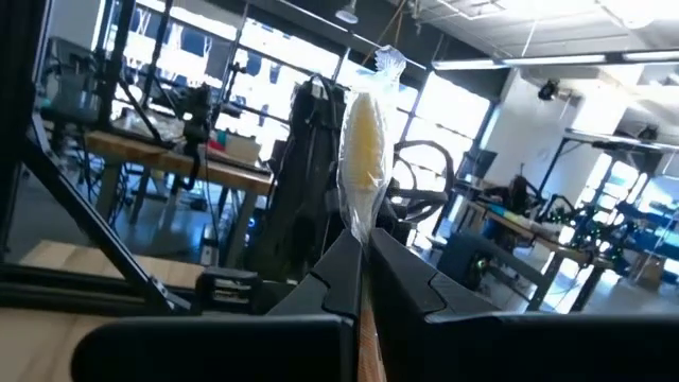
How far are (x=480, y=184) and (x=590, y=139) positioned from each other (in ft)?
4.722

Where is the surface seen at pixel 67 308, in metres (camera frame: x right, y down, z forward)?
(-0.381, 0.170, 0.482)

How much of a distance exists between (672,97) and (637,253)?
6.525ft

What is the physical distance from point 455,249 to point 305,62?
2833mm

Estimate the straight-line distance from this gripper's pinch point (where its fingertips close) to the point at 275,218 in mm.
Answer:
414

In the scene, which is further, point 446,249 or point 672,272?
point 672,272

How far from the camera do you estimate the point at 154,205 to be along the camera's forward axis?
105.71 inches

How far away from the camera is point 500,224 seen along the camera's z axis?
11.740 ft

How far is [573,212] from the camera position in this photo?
3.501 metres

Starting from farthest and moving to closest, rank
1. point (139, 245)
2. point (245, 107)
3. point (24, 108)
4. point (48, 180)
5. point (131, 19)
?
point (245, 107) → point (139, 245) → point (131, 19) → point (48, 180) → point (24, 108)

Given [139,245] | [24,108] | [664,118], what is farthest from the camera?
[664,118]

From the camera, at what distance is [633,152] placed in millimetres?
4299

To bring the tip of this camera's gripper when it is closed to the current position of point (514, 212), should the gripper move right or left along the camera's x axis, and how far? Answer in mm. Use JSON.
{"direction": "right", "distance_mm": 1867}

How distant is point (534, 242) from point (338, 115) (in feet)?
11.145

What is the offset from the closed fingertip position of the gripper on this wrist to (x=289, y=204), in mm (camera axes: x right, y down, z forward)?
(-82, 5, 399)

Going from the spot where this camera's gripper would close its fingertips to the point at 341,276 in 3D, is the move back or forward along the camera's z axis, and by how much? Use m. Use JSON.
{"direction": "back", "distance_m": 0.036}

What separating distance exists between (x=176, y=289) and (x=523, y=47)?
522.3cm

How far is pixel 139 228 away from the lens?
2282 mm

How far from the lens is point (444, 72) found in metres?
4.912

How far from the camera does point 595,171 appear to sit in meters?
4.315

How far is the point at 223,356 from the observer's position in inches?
1.36

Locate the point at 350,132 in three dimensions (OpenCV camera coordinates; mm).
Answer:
(4, -17, 108)

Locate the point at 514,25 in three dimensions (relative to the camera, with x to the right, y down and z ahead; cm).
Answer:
(210.7, -193.3, 408.4)

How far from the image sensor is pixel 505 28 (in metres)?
4.210

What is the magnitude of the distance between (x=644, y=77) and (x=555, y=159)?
1265mm

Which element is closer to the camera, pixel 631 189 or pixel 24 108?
pixel 24 108

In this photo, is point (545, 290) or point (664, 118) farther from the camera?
point (664, 118)
